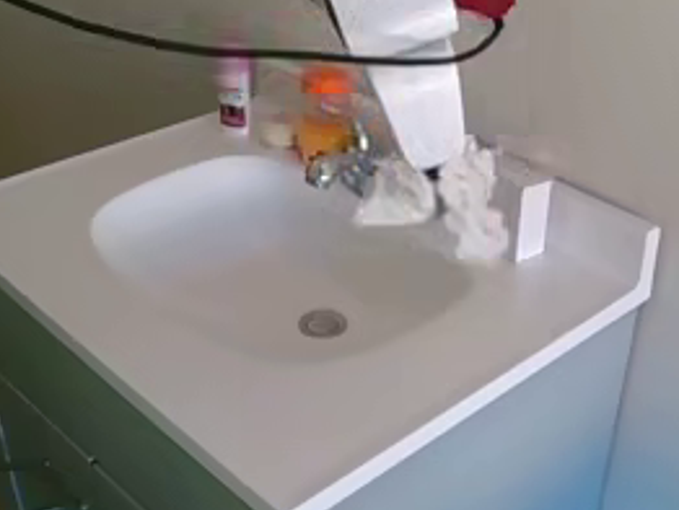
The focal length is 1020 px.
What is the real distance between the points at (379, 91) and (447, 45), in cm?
4.7
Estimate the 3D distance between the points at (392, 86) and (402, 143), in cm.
3.9
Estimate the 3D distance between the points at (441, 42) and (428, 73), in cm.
1.9
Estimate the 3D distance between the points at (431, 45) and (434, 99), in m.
0.031
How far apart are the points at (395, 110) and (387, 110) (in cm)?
0.5
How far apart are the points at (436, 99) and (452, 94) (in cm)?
1.0
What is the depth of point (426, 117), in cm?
60.0
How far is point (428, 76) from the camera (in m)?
0.584
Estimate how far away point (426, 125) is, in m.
0.604
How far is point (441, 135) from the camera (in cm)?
61.2
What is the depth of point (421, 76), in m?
0.583
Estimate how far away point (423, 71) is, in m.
0.582
